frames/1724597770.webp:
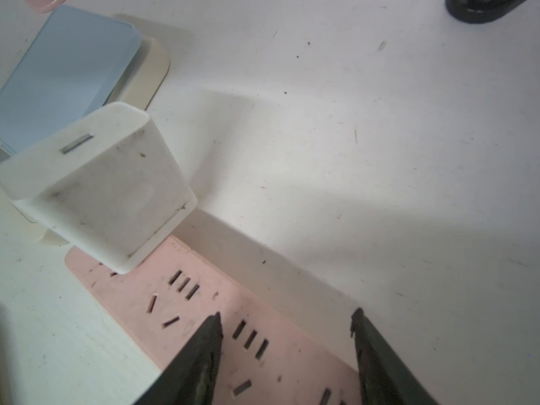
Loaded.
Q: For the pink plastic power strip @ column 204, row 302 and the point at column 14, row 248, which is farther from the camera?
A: the point at column 14, row 248
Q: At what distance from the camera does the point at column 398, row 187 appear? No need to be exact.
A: I'd say 116 mm.
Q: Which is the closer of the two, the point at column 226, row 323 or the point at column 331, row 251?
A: Pretty sure it's the point at column 226, row 323.
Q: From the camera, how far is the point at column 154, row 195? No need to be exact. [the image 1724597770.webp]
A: It's 110 mm away.
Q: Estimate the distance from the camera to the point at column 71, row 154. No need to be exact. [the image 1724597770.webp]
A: Estimated at 93 mm.
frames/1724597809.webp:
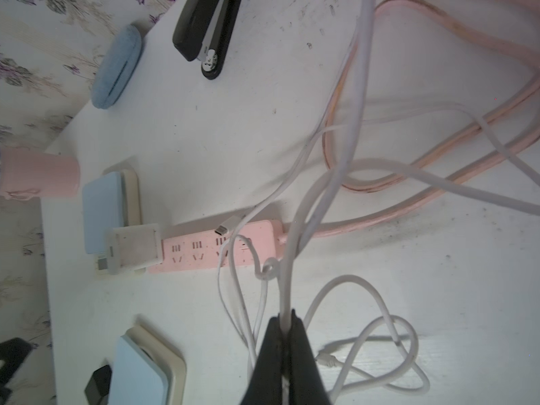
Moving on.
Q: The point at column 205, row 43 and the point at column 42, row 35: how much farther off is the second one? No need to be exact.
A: 120 mm more distance.
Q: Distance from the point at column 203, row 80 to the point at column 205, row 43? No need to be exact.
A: My estimate is 48 mm.
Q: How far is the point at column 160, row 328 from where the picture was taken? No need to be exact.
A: The point at column 160, row 328 sits about 384 mm away.
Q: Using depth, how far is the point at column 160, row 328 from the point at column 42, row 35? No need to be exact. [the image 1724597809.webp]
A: 523 mm
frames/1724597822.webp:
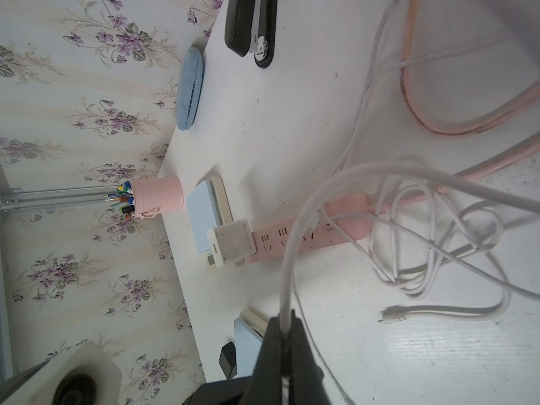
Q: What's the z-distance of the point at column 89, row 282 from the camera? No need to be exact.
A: The point at column 89, row 282 sits about 711 mm away.
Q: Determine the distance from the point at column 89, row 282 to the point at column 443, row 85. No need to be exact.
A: Approximately 914 mm.
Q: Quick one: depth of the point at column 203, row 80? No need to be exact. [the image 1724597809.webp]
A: Depth: 347 mm.
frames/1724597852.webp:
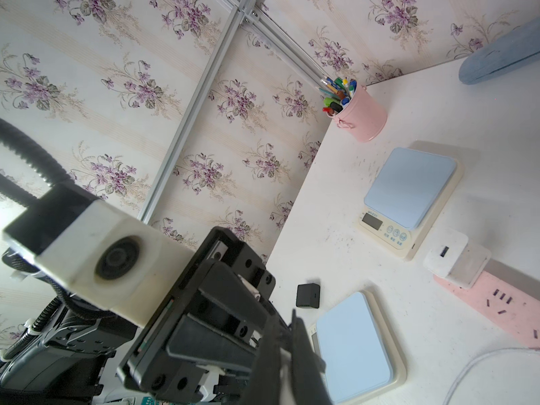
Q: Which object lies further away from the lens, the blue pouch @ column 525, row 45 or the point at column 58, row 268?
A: My answer is the blue pouch @ column 525, row 45.
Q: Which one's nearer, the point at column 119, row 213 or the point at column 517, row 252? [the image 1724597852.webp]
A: The point at column 119, row 213 is nearer the lens.
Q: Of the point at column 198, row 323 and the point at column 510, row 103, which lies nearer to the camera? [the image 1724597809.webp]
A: It's the point at column 510, row 103.
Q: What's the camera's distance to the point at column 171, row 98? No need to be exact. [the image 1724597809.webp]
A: Roughly 384 mm from the viewpoint.
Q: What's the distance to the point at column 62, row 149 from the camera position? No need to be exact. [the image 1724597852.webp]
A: Its depth is about 577 mm.
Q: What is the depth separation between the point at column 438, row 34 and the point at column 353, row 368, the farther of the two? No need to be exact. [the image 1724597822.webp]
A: The point at column 353, row 368 is farther by 107 mm.
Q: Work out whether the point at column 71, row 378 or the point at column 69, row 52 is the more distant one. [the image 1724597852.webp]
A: The point at column 69, row 52 lies farther out.
